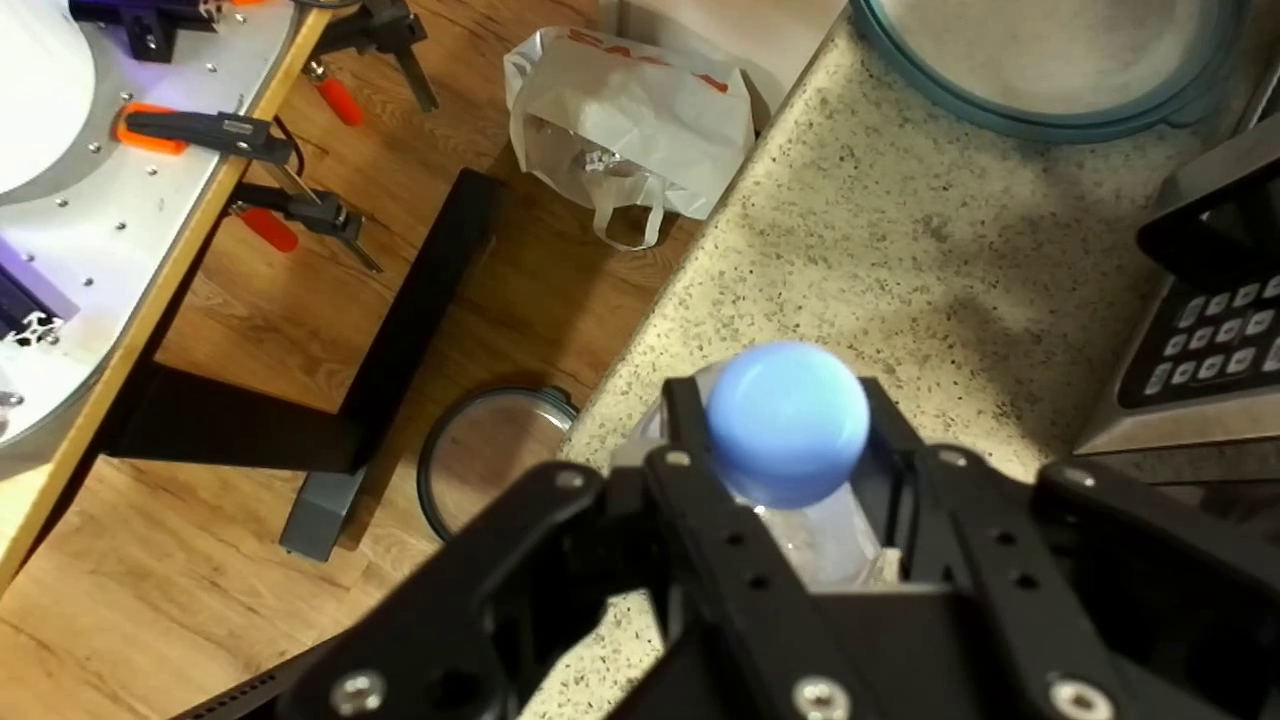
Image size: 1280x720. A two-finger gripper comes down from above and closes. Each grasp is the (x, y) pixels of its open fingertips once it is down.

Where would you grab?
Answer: [[196, 177], [203, 99]]

